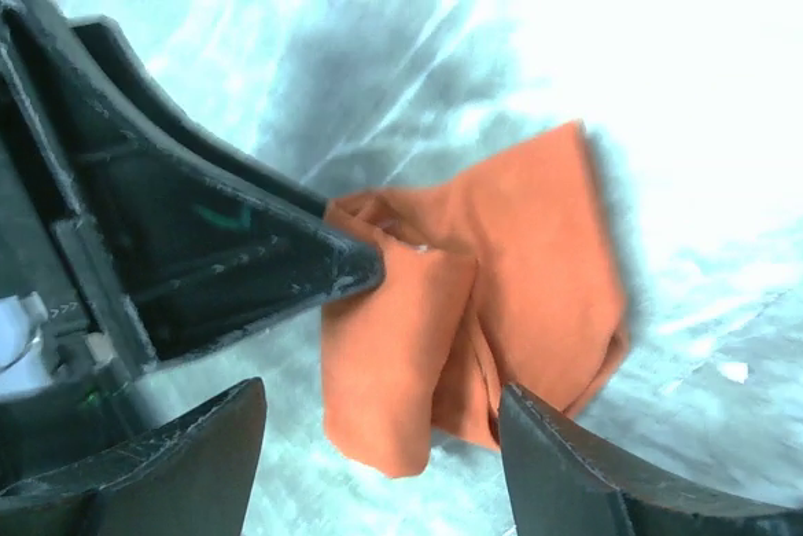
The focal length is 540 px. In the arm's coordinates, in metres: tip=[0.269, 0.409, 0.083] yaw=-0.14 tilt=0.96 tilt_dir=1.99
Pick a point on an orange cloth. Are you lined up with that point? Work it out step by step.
Orange cloth: pixel (498, 294)
Going straight down, the gripper lands at: (478, 365)
Offset right in the picture ≈ 0.007 m
Offset up in the picture ≈ 0.025 m
Picture right, in the arm's axes = (cos(yaw), sin(yaw)) = (cos(-0.14), sin(-0.14)) = (0.990, -0.140)
Picture up, in the arm's axes = (-sin(yaw), cos(yaw)) = (0.140, 0.990)
Move = offset right * picture right + offset up * picture up = 0.007 * (0.990, -0.140) + 0.025 * (0.140, 0.990) = (0.010, 0.024) m
Target = tip + move = (0.269, 0.409) + (0.010, 0.024) = (0.279, 0.433) m
Length of the move = sqrt(0.010^2 + 0.024^2) = 0.026 m
Lined up (within 0.02 m)? 0.026 >= 0.02, so no
